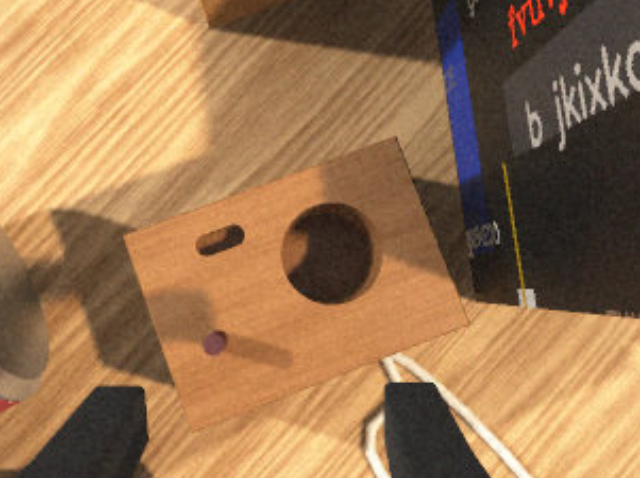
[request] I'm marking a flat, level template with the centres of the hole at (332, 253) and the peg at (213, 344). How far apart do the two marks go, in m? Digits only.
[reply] 0.038
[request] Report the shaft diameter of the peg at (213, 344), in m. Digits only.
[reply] 0.005
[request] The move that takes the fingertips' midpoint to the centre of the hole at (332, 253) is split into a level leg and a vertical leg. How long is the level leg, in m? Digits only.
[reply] 0.034
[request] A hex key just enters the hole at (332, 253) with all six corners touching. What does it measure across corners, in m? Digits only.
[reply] 0.027
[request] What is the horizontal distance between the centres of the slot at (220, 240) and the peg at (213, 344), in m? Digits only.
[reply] 0.026
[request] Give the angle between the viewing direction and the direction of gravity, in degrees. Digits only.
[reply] 5
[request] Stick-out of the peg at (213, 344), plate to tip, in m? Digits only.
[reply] 0.014
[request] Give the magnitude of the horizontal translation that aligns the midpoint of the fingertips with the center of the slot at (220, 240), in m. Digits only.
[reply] 0.036
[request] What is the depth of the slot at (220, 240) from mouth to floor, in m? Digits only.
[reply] 0.008
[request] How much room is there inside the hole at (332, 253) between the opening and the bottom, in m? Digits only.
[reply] 0.029
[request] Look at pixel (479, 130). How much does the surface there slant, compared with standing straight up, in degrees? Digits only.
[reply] 0
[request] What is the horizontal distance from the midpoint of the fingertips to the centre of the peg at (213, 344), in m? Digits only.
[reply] 0.016
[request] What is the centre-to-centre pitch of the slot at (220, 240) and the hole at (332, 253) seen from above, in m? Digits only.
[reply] 0.030
